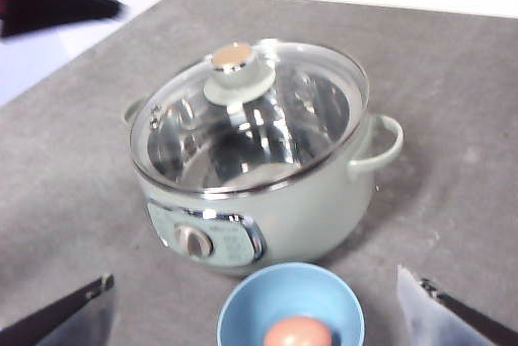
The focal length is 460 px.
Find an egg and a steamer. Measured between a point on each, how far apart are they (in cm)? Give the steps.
Egg: at (297, 341), depth: about 37.9 cm
Steamer: at (305, 200), depth: about 39.1 cm
Gap in the image plane: about 11.7 cm
Depth gap = 39.1 - 37.9 = 1.2 cm
Total distance = sqrt(gap in the image plane^2 + depth gap^2) = sqrt(11.7^2 + 1.2^2) = 11.8 cm
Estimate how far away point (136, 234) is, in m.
0.552
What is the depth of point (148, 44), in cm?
90.6
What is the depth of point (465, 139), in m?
0.560
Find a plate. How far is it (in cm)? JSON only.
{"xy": [234, 333], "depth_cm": 39.8}
